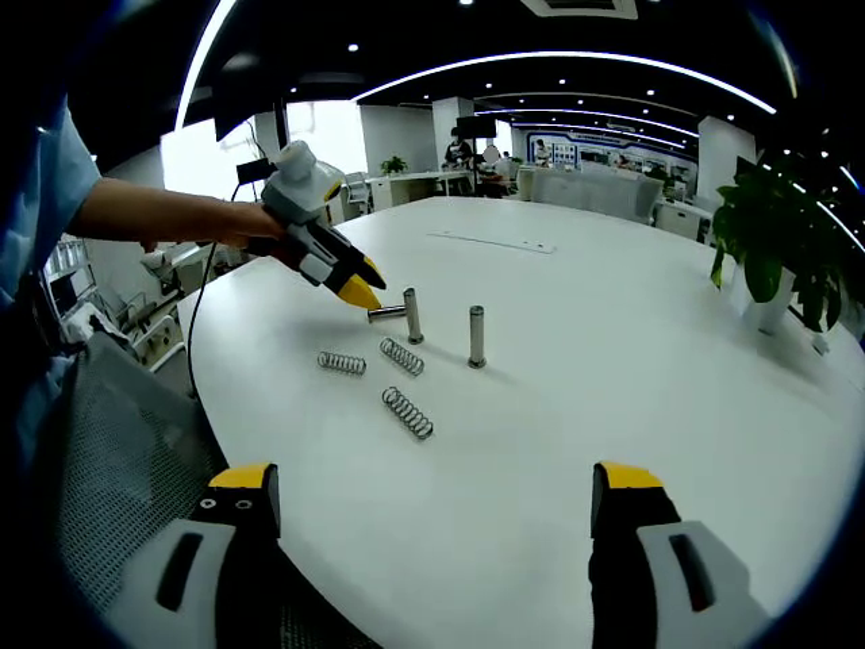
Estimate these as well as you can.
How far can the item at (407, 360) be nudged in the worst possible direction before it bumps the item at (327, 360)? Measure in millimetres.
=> 25
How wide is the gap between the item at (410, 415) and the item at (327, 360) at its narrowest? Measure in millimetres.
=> 37
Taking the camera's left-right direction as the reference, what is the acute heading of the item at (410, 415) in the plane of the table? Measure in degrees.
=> 53
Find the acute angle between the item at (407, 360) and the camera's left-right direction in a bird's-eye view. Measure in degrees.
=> 48
